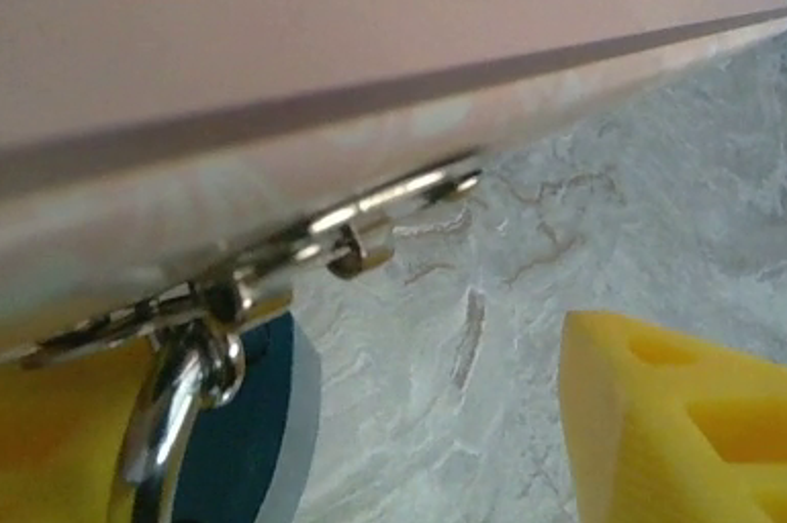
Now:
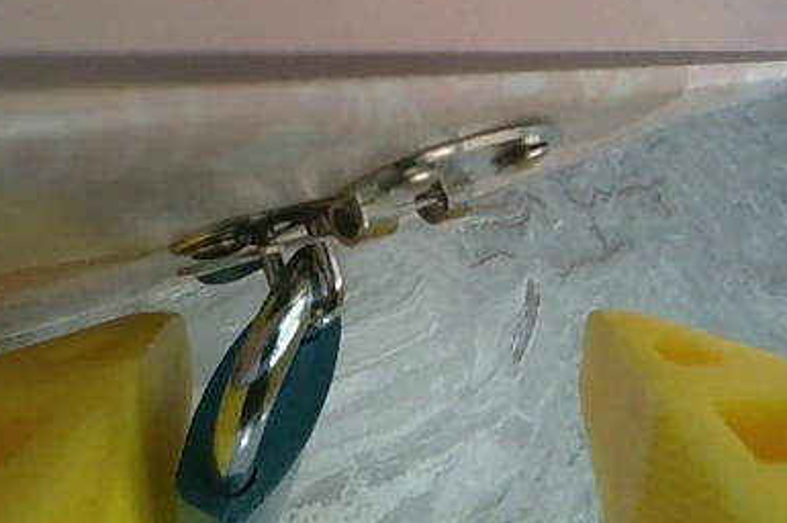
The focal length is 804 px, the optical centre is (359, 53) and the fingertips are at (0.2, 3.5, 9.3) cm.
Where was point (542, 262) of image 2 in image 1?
[486, 270]
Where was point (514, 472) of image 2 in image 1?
[458, 516]
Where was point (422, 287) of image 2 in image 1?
[345, 315]
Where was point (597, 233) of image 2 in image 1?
[546, 231]
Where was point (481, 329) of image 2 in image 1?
[416, 356]
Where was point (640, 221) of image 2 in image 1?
[592, 212]
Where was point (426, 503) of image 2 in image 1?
out of view
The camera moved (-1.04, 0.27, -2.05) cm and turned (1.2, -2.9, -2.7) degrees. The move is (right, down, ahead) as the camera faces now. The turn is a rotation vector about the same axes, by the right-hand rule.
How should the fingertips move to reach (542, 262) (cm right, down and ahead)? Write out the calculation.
Match in image 1: (486, 270)
Lens distortion: small
Corrected for the turn = (486, 270) rotated by (-1.2, 2.9, 2.7) degrees = (518, 297)
Disparity in y = 297 - 262 = 35 px
Pixels from centre = 297 - 53 = 244 px
Depth = (focal length * move down - pixels from centre * move ahead) / disparity = (804 * 0.27 - 244 * (-2.05)) / 35 = (217.08 - (-500.2)) / 35 = 717.28 / 35 = 20.5 cm
Right of the camera = (x - centre x) * depth / focal length = (542 - 359) * 20.5 / 804 = 4.7 cm
Down from the camera = (y - centre y) * depth / focal length = (262 - 53) * 20.5 / 804 = 5.3 cm
Offset = (right, down, depth) - fingertips = (4.7, 5.3, 20.5) - (0.2, 3.5, 9.3) = (4.5, 1.8, 11.2) cm
Would closing now pinch that exact spot? no
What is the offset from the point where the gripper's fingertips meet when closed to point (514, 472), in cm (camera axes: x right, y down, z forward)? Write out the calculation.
Match in image 1: (458, 516)
Lens distortion: small
Corrected for the turn = (458, 516) rotated by (-1.2, 2.9, 2.7) degrees = (478, 547)
Disparity in y = 547 - 472 = 75 px
Pixels from centre = 547 - 53 = 494 px
Depth = (focal length * move down - pixels from centre * move ahead) / disparity = (804 * 0.27 - 494 * (-2.05)) / 75 = (217.08 - (-1012.7)) / 75 = 1229.78 / 75 = 16.4 cm
Right of the camera = (x - centre x) * depth / focal length = (514 - 359) * 16.4 / 804 = 3.2 cm
Down from the camera = (y - centre y) * depth / focal length = (472 - 53) * 16.4 / 804 = 8.5 cm
Offset = (right, down, depth) - fingertips = (3.2, 8.5, 16.4) - (0.2, 3.5, 9.3) = (3.0, 5.0, 7.1) cm
Would closing now pinch that exact spot? no
